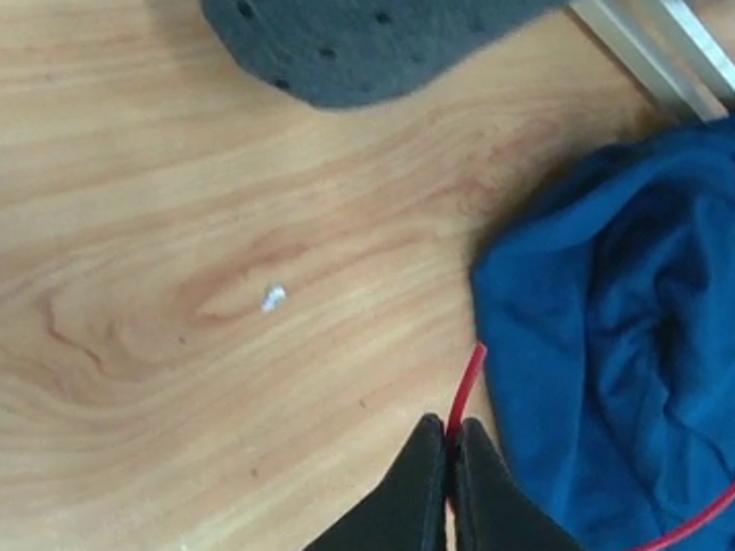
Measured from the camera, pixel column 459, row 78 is 36.2 cm away.
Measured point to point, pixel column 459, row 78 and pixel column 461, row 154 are 3.2 cm apart.
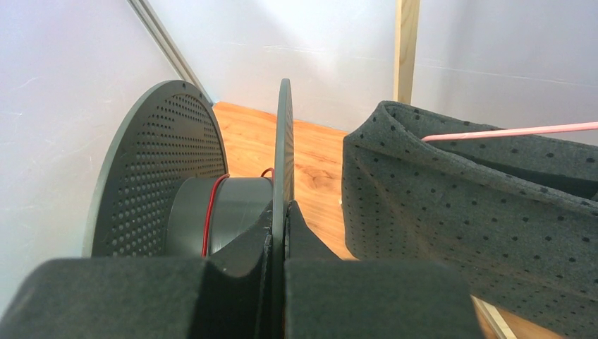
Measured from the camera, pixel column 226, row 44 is 71.8 cm away.
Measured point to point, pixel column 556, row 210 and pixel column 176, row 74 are 90.3 cm apart.
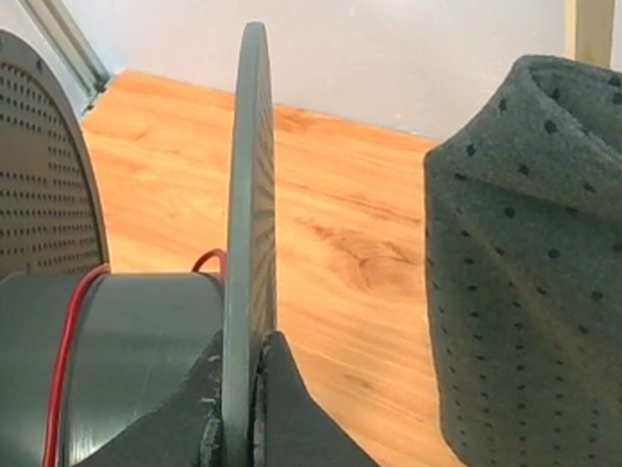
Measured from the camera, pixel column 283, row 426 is 9.4 cm away.
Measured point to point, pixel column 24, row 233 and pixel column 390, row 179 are 60.4 cm apart.
